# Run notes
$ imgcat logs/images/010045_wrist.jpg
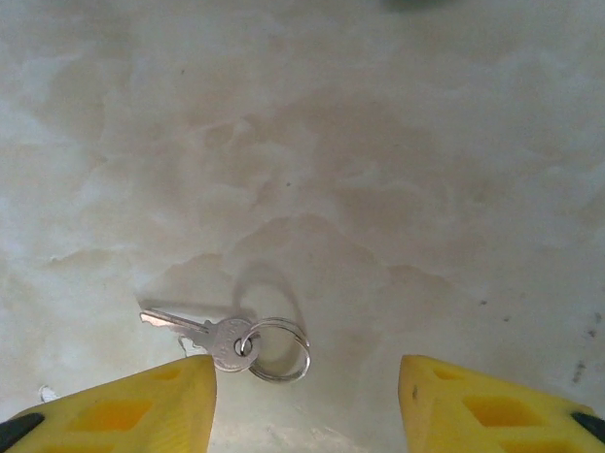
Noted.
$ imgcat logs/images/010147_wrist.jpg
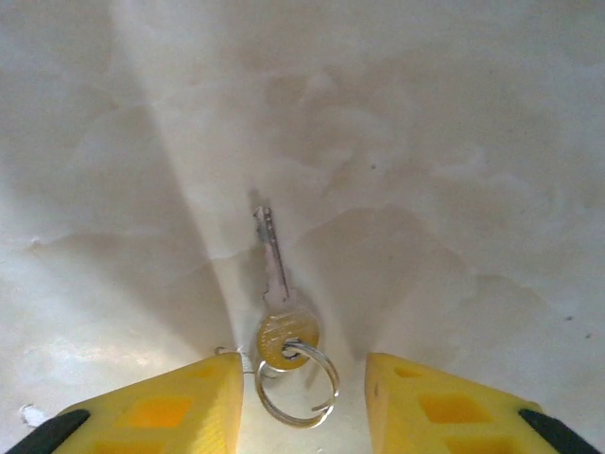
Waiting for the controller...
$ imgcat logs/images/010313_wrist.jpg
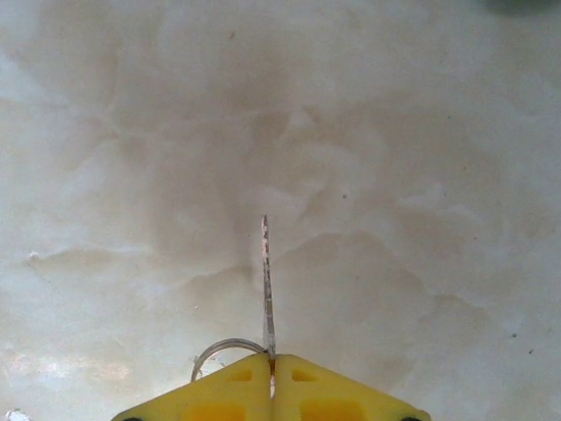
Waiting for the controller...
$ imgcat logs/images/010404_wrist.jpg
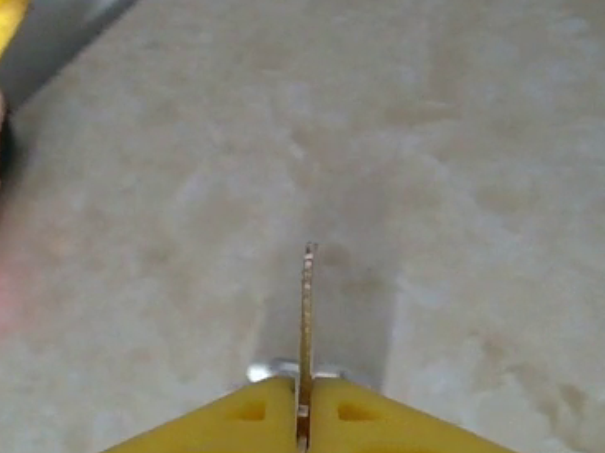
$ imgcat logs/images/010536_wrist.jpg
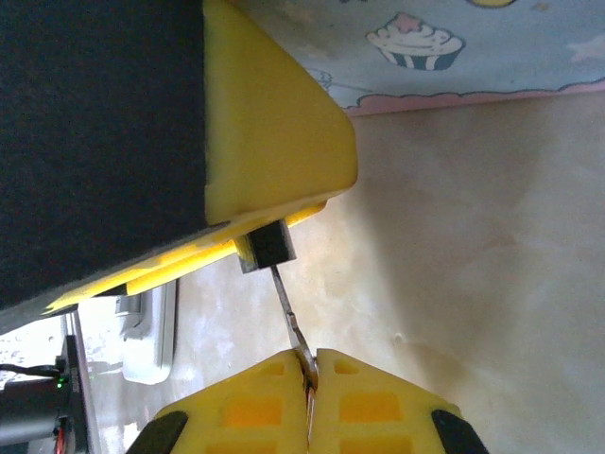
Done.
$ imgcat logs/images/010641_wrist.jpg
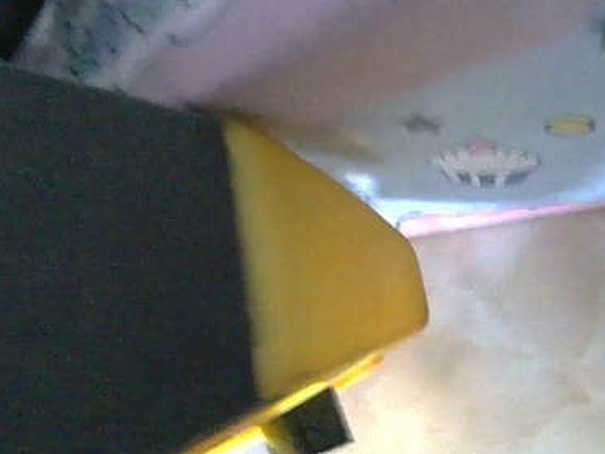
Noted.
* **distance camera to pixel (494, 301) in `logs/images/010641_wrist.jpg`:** 5.1 inches
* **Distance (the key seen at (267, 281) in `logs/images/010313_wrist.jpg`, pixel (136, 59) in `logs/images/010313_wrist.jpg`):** 2.5 inches
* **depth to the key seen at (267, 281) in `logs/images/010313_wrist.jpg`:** 4.2 inches
